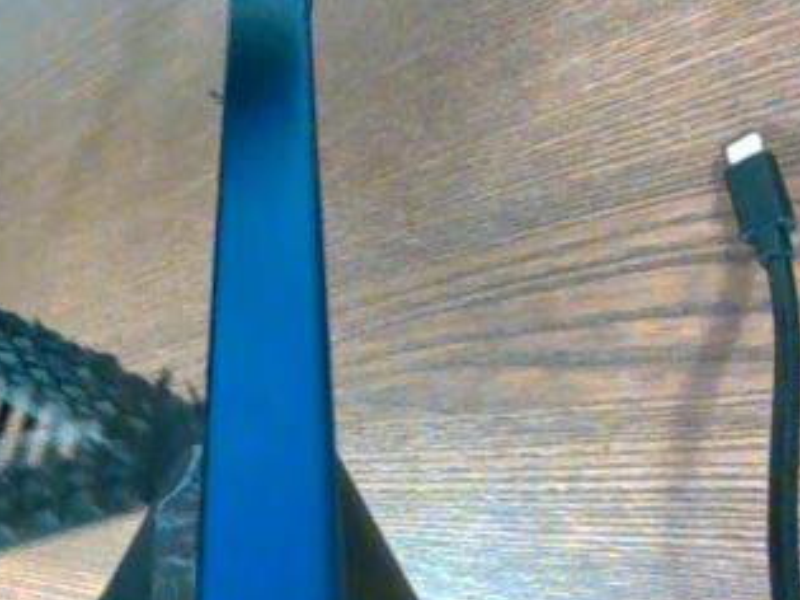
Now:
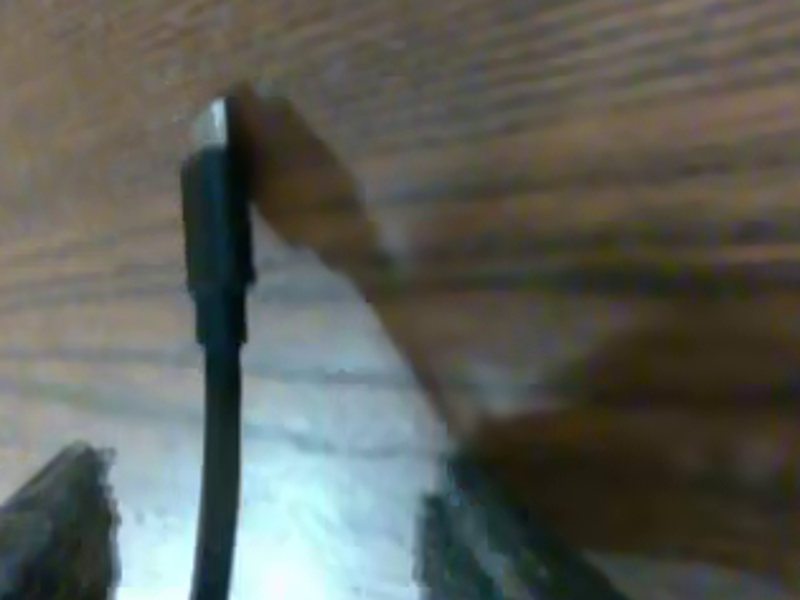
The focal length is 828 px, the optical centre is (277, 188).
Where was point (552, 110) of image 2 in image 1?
out of view
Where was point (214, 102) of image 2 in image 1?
[750, 135]
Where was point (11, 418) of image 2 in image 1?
[465, 388]
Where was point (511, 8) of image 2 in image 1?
out of view
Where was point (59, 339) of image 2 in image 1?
[544, 315]
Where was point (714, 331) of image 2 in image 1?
out of view
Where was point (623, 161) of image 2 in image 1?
out of view
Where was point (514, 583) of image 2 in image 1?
on the gripper
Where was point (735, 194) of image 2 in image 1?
out of view
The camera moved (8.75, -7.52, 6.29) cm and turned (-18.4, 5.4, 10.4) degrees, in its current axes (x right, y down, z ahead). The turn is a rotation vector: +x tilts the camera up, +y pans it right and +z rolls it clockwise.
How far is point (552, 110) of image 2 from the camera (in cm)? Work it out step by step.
Same point in image 1: out of view, so can't triangulate
Estimated depth ≈ 8.2 cm
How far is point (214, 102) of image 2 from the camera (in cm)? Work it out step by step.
Same point in image 1: (750, 135)
Lens distortion: small
Without the rotation = (750, 135) rotated by (18.4, -5.4, -10.4) degrees = (646, -221)
Disparity in x = 646 − 214 = 432 px
Pixels from centre = 646 − 277 = 369 px
Depth = (focal length × move right − pixels from centre × move ahead) / disparity = (828 × 8.75 − 369 × 6.29) / 432 = (7245 − 2321.01) / 432 = 4923.99 / 432 = 11.4 cm
